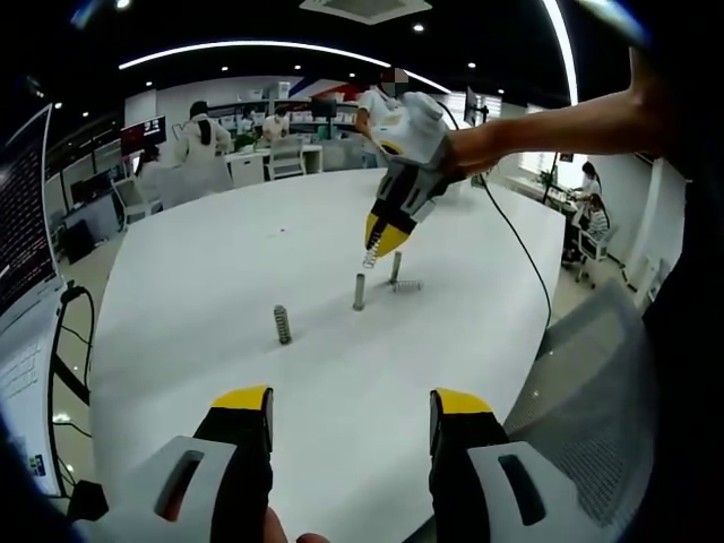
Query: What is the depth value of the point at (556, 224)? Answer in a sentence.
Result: Seen from the camera, the point at (556, 224) lies at a depth of 0.947m.
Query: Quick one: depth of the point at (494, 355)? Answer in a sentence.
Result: In camera coordinates, the point at (494, 355) has a depth of 0.284m.
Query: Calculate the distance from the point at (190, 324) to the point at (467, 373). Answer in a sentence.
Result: Between the point at (190, 324) and the point at (467, 373), the distance is 0.397m.
